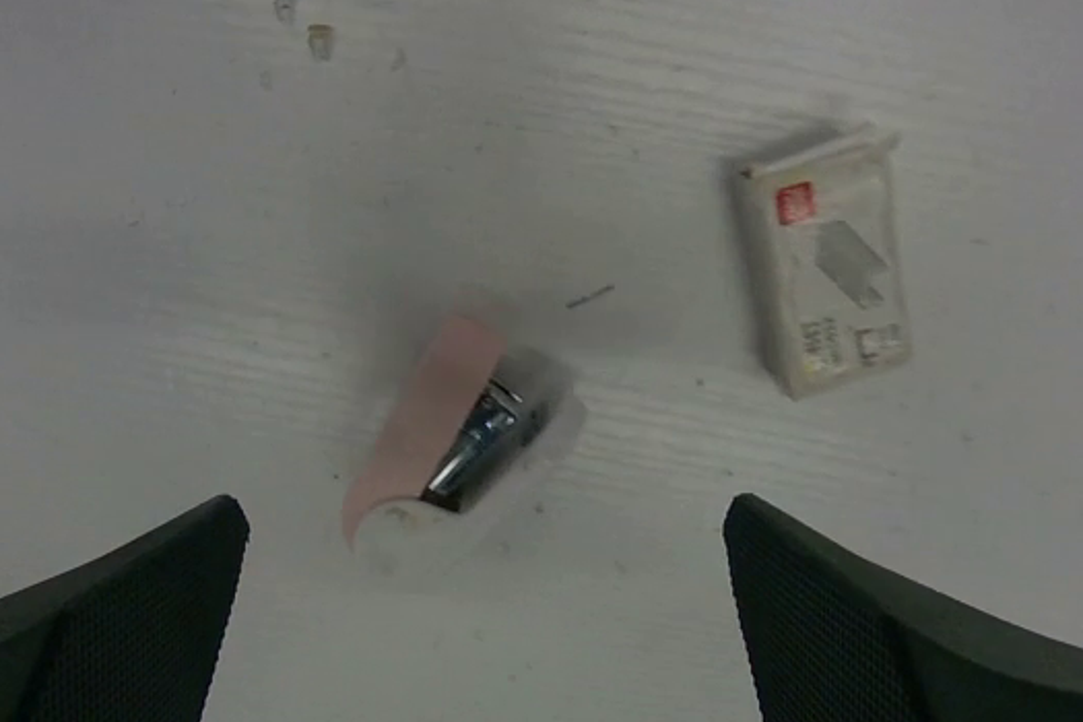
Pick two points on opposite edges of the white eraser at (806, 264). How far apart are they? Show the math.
Physical span ≈ 3.3 cm
Edges: (750, 275), (898, 247)
Span in pixels = sqrt((898 - 750)^2 + (275 - 247)^2) = 151 px
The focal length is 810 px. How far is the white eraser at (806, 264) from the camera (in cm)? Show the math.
Depth = focal length * physical span / span in pixels = 810 * 3.3 / 151 = 17.7 cm
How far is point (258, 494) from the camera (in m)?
0.221
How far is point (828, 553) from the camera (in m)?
0.113
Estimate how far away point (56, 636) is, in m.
0.092
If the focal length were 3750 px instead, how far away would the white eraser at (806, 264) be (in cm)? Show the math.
Depth = focal length * physical span / span in pixels = 3750 * 3.3 / 151 = 82.0 cm
